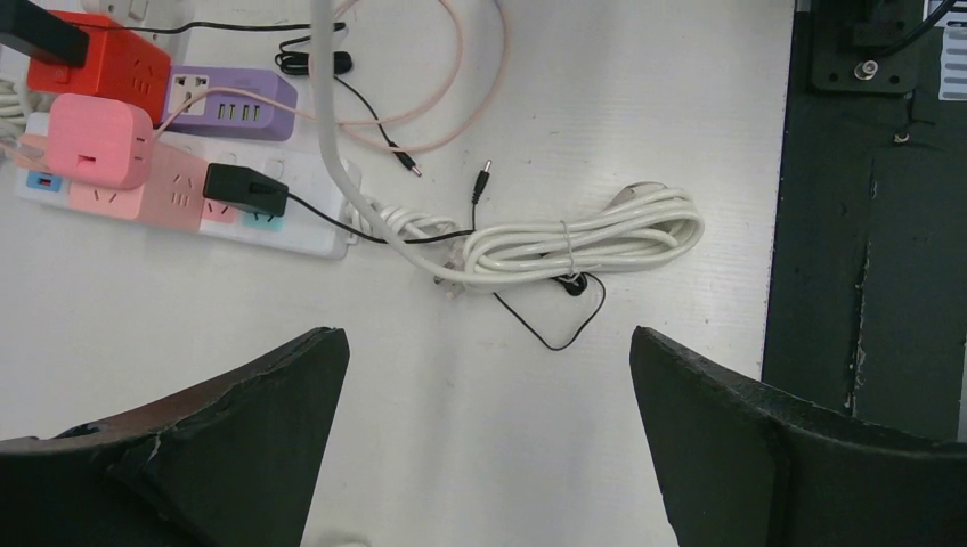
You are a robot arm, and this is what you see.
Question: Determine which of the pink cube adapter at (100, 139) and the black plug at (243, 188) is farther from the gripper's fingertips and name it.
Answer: the pink cube adapter

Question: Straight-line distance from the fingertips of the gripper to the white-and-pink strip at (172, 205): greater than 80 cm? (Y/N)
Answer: N

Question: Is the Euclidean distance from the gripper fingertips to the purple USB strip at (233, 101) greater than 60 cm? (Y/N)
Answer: N

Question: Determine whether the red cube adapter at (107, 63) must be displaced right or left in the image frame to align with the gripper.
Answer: right

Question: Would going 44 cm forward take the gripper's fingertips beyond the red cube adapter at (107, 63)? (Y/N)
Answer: Y

